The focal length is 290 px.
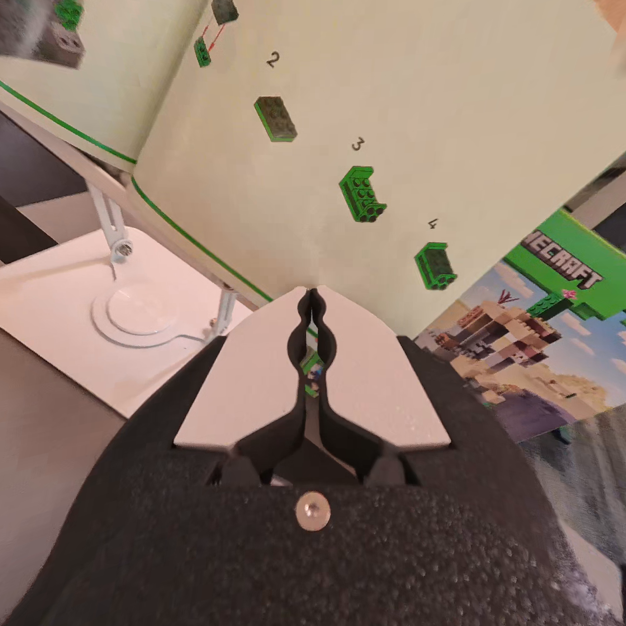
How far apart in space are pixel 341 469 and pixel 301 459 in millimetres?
44

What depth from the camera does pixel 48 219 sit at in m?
0.317

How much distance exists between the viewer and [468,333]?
22.4 cm

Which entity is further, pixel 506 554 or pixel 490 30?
pixel 490 30

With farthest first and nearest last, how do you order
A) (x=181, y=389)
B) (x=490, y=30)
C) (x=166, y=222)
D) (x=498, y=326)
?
1. (x=498, y=326)
2. (x=166, y=222)
3. (x=490, y=30)
4. (x=181, y=389)

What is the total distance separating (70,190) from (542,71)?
45.9 cm

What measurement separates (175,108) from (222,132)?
0.097 ft

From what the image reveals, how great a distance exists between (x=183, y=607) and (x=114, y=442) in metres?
0.038

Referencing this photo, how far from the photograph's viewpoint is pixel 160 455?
0.204 ft

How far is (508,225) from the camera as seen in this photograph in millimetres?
126

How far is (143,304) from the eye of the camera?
297 mm

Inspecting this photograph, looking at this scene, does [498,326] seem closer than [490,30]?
No

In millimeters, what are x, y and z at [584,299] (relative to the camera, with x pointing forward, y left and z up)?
(182, -171, 9)

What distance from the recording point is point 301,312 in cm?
11.2

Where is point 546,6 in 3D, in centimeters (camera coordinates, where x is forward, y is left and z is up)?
(10.2, -8.4, 11.0)

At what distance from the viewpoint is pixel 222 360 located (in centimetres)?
8.6

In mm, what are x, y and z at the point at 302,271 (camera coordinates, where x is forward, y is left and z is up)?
(139, 5, 20)

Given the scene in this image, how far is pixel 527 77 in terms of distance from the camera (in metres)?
0.109

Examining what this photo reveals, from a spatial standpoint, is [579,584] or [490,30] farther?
[490,30]

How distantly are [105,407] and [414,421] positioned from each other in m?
0.268

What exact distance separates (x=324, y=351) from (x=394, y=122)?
3.82 inches

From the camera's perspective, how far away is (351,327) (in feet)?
0.327

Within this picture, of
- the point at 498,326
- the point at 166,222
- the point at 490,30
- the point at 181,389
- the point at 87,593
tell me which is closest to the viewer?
the point at 87,593
